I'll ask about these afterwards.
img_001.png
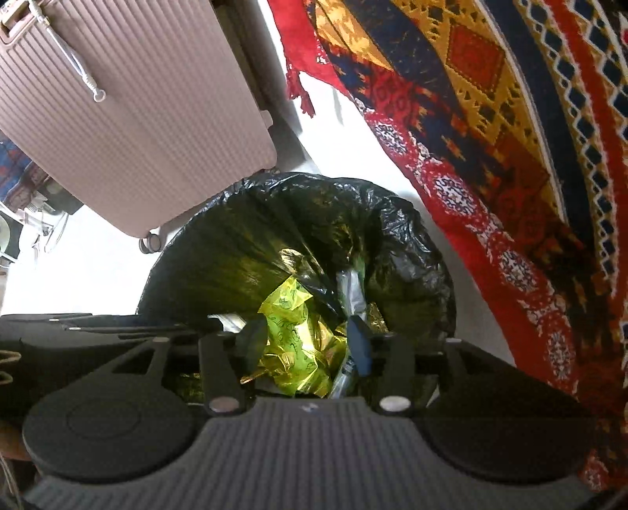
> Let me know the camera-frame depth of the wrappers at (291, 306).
About 393 mm.
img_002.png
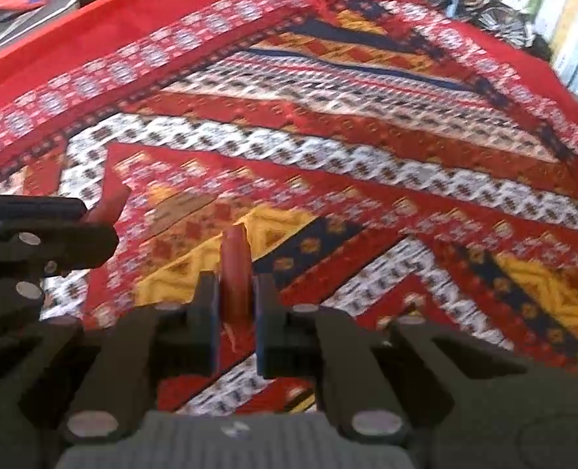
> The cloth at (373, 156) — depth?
The camera is 414 mm from the cloth at (373, 156).
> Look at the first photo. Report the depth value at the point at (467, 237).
It's roughly 152 mm from the lens.
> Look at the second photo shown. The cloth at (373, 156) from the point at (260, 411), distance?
roughly 231 mm
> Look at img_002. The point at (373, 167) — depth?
I'd say 408 mm.
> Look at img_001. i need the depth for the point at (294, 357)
Roughly 349 mm.
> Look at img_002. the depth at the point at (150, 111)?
I'd say 427 mm.
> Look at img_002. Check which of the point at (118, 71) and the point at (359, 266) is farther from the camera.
It's the point at (118, 71).
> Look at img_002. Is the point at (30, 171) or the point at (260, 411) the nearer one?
Closer: the point at (260, 411)
